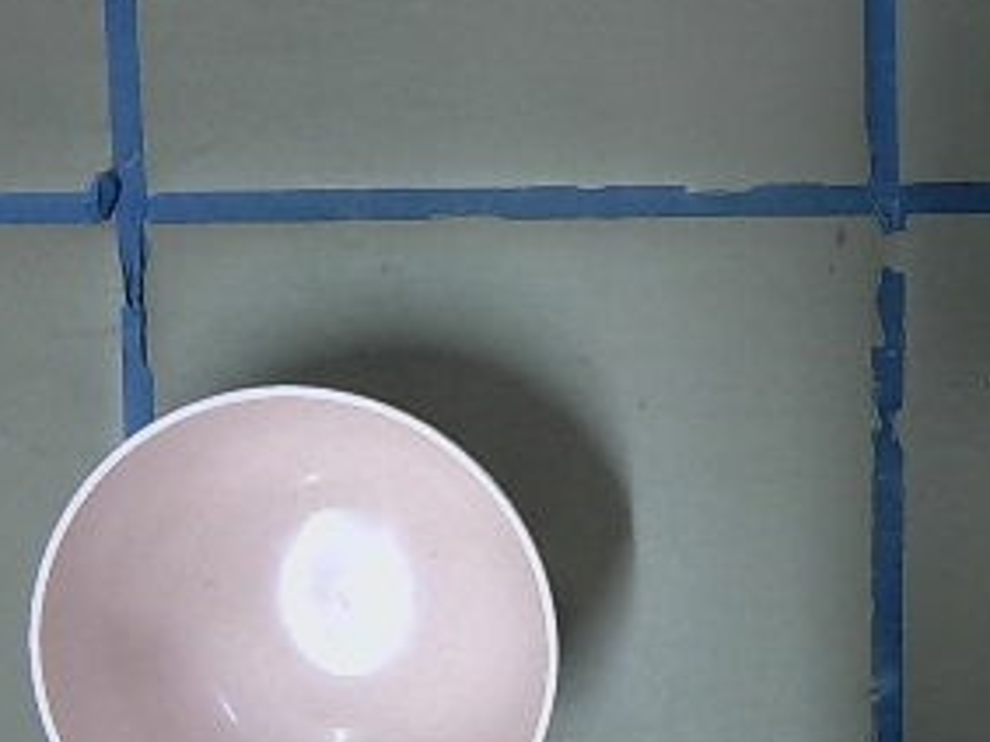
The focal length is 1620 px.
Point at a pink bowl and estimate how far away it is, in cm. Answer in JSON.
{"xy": [288, 614], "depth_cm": 51.6}
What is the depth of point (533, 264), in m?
0.514
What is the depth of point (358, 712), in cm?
51.8
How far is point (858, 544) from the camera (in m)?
0.520
